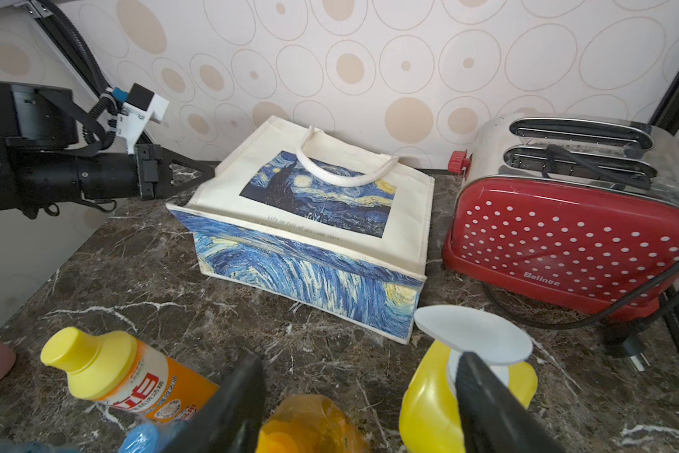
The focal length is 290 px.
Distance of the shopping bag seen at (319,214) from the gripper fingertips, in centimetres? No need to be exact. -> 36
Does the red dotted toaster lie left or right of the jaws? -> right
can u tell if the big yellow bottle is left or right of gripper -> right
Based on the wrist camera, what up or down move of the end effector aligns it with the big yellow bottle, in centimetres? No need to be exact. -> 11 down
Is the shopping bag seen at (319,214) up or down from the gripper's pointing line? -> down
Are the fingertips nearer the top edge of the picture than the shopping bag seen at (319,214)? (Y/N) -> N.
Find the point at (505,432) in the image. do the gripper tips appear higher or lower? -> Higher.
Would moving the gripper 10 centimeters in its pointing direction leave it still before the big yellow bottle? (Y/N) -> N.
